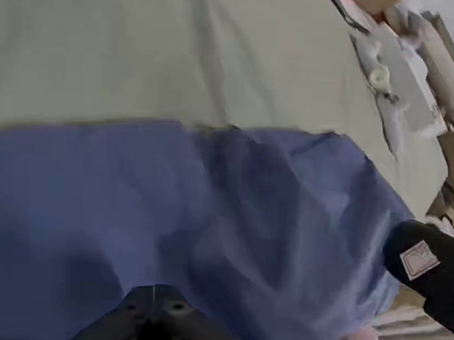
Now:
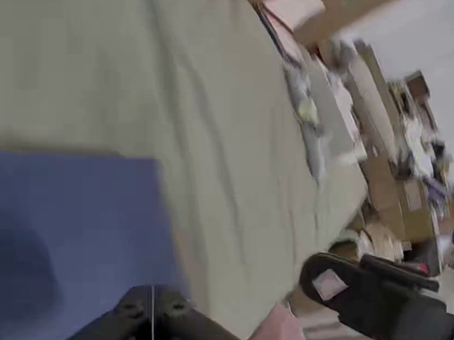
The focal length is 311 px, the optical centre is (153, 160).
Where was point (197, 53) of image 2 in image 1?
[245, 11]
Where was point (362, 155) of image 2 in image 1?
[441, 129]
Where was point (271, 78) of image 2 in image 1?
[336, 42]
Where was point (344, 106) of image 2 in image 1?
[419, 75]
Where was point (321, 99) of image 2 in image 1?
[394, 67]
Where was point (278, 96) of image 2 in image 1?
[347, 62]
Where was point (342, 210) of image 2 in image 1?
[423, 190]
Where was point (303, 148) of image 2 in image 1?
[378, 119]
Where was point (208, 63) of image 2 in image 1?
[260, 22]
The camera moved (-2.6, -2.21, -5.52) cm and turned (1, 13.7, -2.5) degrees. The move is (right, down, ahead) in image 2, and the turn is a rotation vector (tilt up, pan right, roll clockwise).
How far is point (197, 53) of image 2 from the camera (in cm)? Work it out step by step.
In image 1: (245, 11)
Lens distortion: too large to triangulate
Depth ~ 41.6 cm
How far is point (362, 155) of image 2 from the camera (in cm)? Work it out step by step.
In image 1: (441, 129)
Lens distortion: too large to triangulate
Depth ~ 82.9 cm
